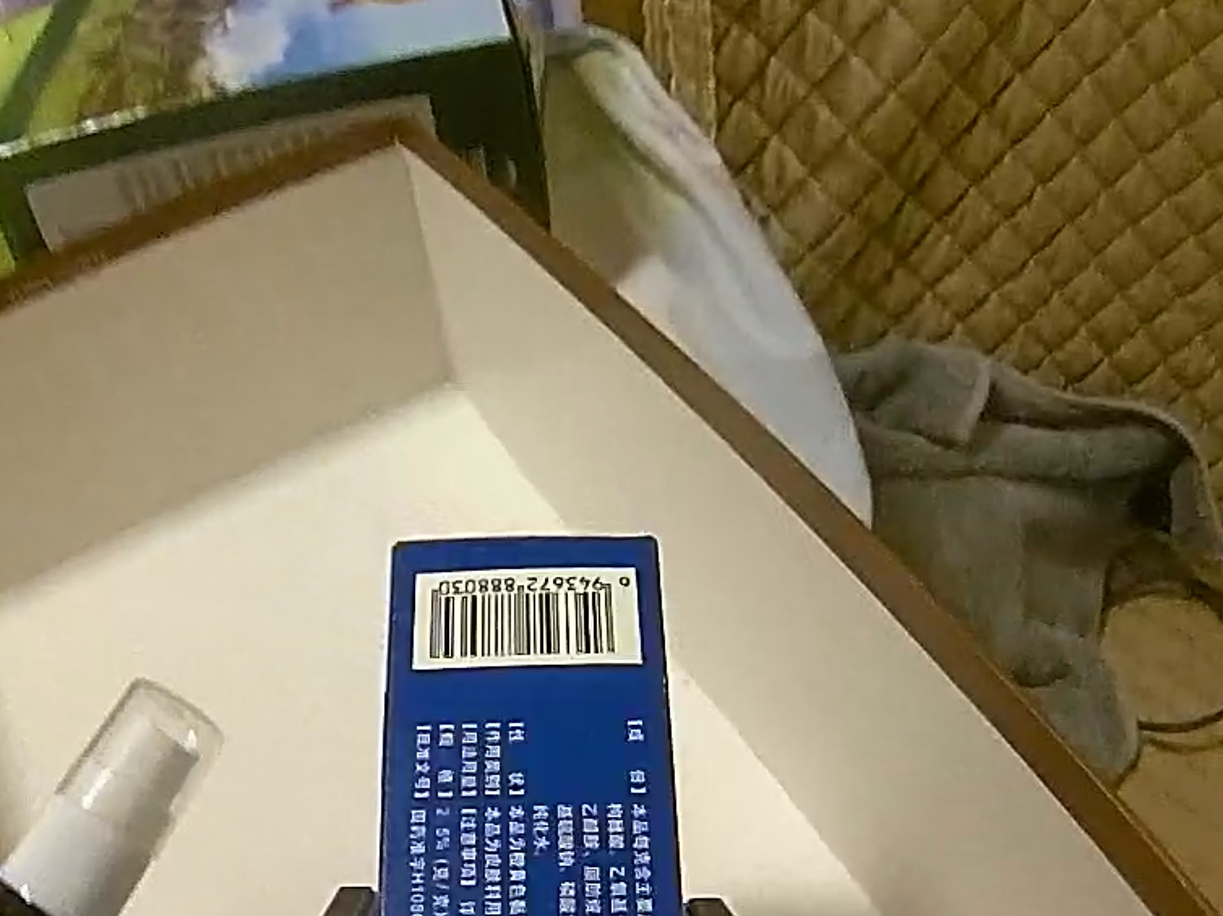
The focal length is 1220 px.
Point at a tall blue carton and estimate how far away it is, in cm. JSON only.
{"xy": [524, 809], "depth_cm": 14.1}
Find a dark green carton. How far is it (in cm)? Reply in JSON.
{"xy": [274, 31], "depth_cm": 40.5}
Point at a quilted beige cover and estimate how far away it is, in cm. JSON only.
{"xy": [1003, 15], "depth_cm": 51.2}
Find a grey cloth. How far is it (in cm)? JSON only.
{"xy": [1021, 501], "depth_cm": 65.2}
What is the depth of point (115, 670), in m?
0.387
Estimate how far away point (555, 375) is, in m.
0.349
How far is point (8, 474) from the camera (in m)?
0.385
